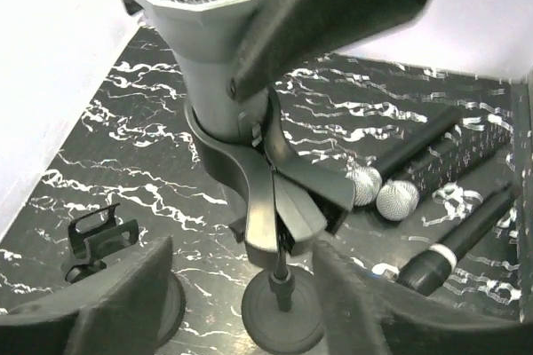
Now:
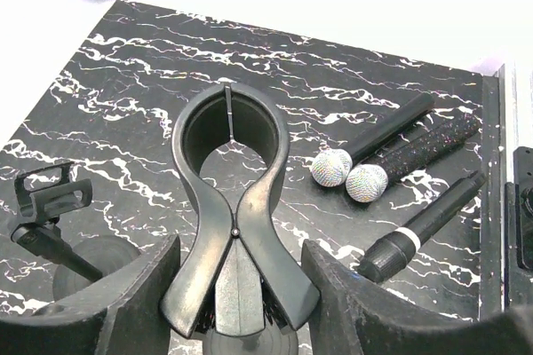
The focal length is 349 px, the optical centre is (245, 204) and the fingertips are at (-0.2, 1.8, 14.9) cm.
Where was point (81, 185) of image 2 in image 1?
[128, 226]
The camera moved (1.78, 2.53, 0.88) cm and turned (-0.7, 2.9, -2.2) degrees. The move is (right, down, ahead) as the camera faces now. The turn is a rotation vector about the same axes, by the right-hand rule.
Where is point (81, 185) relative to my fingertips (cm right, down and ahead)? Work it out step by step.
In image 1: (128, 226)
Lens distortion: small
With the camera's turn undone = (128, 226) rotated by (0.7, -2.9, 2.2) degrees = (107, 217)
Disparity in y = 217 − 185 = 32 px
Pixels from centre = 217 − 204 = 13 px
Depth = (focal length × move down − pixels from centre × move ahead) ÷ disparity = (349 × 2.53 − 13 × 0.88) ÷ 32 = (882.97 − 11.44) ÷ 32 = 871.53 ÷ 32 = 27.2 cm
Right of the camera = (x − centre x) × depth ÷ focal length = (81 − 245) × 27.2 ÷ 349 = -12.8 cm
Down from the camera = (y − centre y) × depth ÷ focal length = (185 − 204) × 27.2 ÷ 349 = -1.5 cm
Offset = (right, down, depth) − fingertips = (-12.8, -1.5, 27.2) − (-0.2, 1.8, 14.9) = (-12.6, -3.3, 12.3) cm
Between the fingers? no
